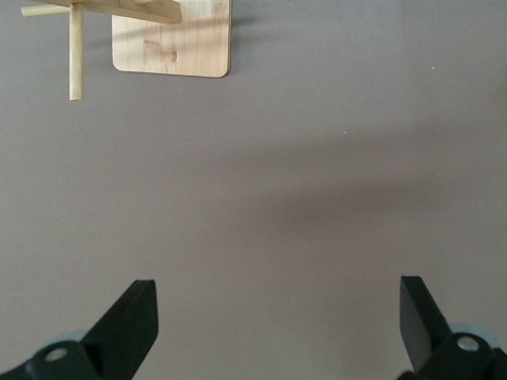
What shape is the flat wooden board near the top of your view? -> Rectangular with rounded corners
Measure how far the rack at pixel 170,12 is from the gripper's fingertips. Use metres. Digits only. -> 0.432
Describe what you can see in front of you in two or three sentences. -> I'm looking down at a mostly bare grey surface with some soft shadows on it. Part of a wooden stand with pegs and a flat base shows at the top left, cut off by the edge of the view. My two black gripper fingers are at the bottom corners, spread apart with nothing between them.
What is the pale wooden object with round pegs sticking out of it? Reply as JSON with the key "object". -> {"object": "mug rack"}
